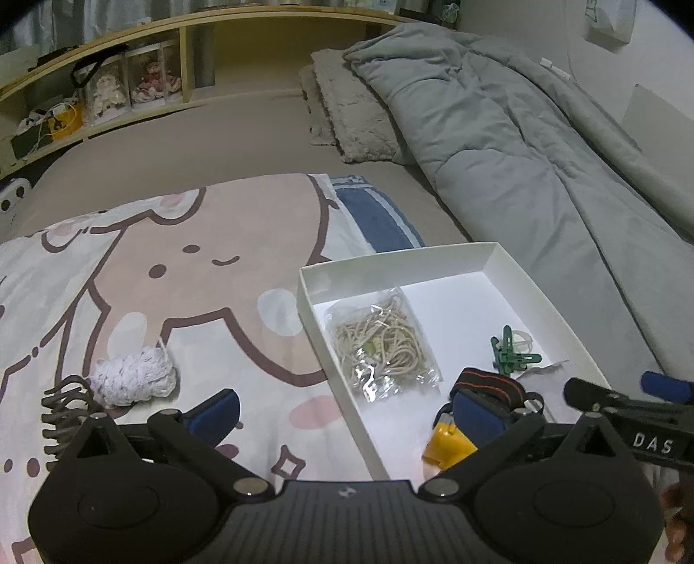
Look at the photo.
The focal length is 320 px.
- What's the distance to the point at (x=604, y=365) from the camera position? Measure in cm.
- ~28 centimetres.
- Is the point at (x=569, y=257) less than 60 centimetres away from where the picture was taken?
- Yes.
- Which one is closer up, the point at (x=345, y=211) or the point at (x=488, y=315)?
- The point at (x=488, y=315).
- the camera and the point at (x=232, y=193) less than 28 centimetres apart?
- No.
- In this picture, how far from the camera is the point at (x=268, y=255)? Measure in cm.
- ~37 centimetres.
